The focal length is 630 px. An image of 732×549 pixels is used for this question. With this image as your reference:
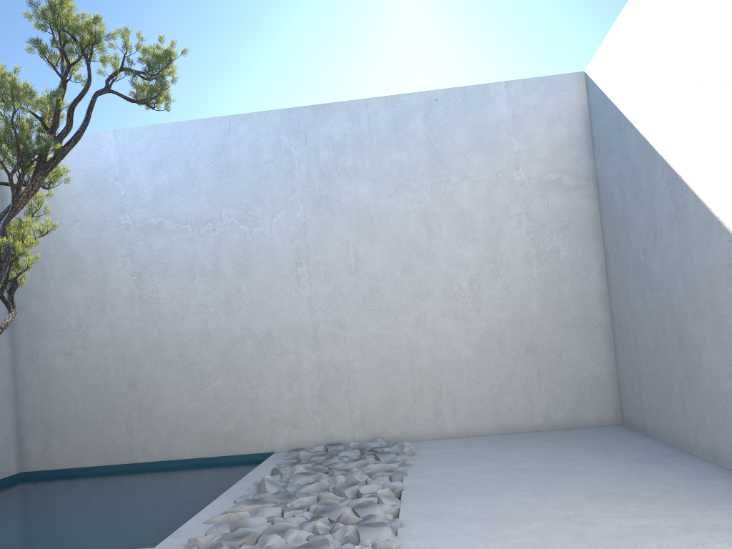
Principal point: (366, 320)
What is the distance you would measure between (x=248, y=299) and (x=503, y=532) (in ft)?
10.4

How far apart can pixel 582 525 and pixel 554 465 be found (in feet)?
3.82

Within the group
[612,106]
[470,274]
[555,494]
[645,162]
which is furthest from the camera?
[470,274]

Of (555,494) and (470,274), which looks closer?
(555,494)

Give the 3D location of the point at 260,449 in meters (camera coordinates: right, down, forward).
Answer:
(-0.84, 1.04, 5.06)

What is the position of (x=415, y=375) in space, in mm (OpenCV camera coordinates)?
(391, 435, 4974)

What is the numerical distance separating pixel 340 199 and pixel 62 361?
2.65 metres

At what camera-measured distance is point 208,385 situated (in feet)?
16.8

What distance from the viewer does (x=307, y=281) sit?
5.07m

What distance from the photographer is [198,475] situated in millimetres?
4619

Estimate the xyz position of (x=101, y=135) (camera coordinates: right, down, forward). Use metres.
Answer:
(-2.19, -1.54, 5.25)

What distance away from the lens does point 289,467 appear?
4.17 m

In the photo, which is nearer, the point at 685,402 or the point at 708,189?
the point at 708,189

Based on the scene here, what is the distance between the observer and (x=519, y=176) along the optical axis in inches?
195

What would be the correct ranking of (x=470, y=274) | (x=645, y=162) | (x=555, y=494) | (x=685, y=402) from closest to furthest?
(x=555, y=494) < (x=685, y=402) < (x=645, y=162) < (x=470, y=274)

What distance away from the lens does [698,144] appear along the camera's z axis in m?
3.17

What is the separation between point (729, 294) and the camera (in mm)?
3011

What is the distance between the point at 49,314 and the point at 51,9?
3.26 m

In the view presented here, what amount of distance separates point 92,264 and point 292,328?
1753mm

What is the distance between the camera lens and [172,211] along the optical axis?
5.18 metres

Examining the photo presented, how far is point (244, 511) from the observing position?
10.4 ft

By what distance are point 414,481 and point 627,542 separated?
57.1 inches
